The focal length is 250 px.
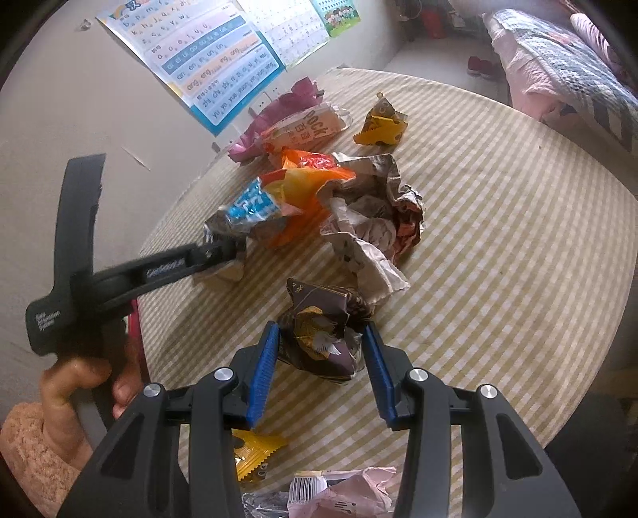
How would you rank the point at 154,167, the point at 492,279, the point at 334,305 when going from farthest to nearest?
the point at 154,167
the point at 492,279
the point at 334,305

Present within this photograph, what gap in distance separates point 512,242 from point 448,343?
0.287 ft

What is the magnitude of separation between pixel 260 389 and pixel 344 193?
12.5 cm

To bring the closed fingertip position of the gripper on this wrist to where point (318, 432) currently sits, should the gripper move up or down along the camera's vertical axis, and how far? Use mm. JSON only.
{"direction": "down", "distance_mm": 76}

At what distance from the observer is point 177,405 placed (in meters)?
0.06

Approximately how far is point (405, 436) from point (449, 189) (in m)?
0.18

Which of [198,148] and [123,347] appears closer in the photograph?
[123,347]

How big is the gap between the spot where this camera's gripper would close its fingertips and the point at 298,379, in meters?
0.06

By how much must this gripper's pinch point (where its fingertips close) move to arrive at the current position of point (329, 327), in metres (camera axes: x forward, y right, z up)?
(-0.021, 0.004, 0.010)

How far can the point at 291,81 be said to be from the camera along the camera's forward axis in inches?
27.78

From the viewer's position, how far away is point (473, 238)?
15.0 centimetres

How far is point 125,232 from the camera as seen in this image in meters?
0.47

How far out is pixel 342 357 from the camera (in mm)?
105

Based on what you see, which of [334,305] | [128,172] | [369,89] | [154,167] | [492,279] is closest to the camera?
[334,305]

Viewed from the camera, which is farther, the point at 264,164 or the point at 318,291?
the point at 264,164

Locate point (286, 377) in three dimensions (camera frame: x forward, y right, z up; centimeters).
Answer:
(16.7, -2.5, -8.1)

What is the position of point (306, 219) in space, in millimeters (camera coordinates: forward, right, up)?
(189, -11, 38)

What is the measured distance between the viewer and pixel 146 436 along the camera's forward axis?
0.04 metres

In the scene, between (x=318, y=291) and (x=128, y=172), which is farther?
(x=128, y=172)

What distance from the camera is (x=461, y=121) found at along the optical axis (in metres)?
0.20

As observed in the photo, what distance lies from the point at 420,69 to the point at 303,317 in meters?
1.64

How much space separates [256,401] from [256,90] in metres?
0.84

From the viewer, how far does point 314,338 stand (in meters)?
0.11

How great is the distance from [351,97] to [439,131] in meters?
0.15

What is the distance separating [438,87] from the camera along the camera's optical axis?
23.0 cm

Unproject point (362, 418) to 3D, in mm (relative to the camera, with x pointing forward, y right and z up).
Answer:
(135, 27, -96)

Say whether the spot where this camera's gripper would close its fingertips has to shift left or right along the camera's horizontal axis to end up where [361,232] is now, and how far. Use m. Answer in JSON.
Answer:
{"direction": "right", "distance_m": 0.023}
